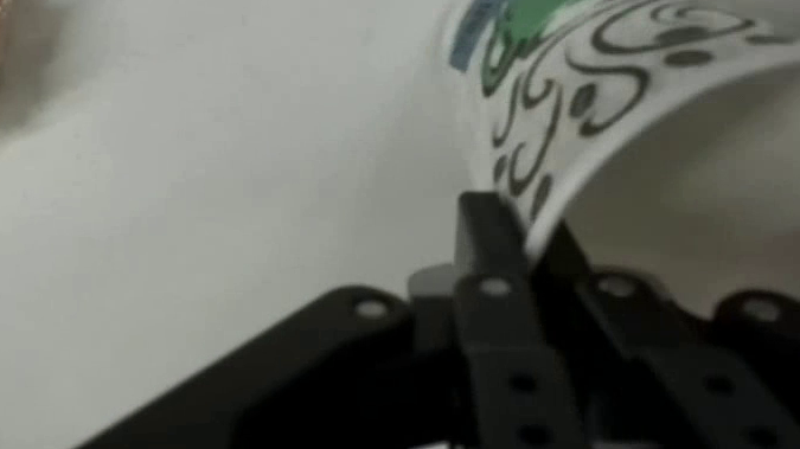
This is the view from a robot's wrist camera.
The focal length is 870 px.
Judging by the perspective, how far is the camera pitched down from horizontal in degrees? 59
